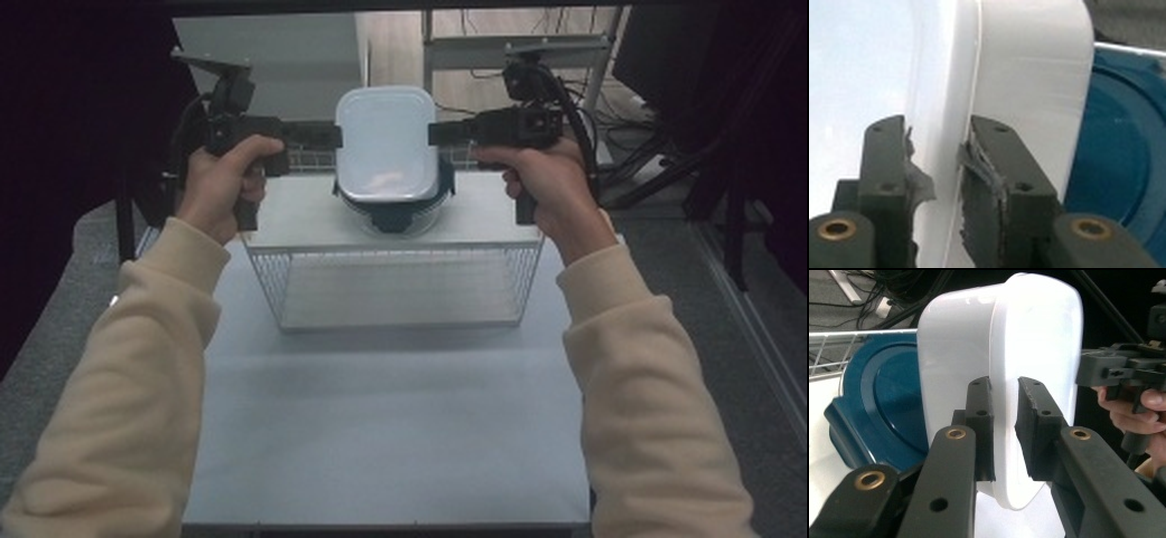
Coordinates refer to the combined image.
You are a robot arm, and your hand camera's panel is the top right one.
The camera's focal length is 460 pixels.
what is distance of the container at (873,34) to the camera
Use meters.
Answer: Approximately 0.144 m.
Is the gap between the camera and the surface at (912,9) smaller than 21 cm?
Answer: Yes
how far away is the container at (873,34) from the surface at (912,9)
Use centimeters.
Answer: I'd say 2.7 cm.
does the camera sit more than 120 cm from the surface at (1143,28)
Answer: Yes
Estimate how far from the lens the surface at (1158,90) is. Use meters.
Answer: It's roughly 0.215 m from the lens.
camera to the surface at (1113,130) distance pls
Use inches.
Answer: Depth: 8.3 in.
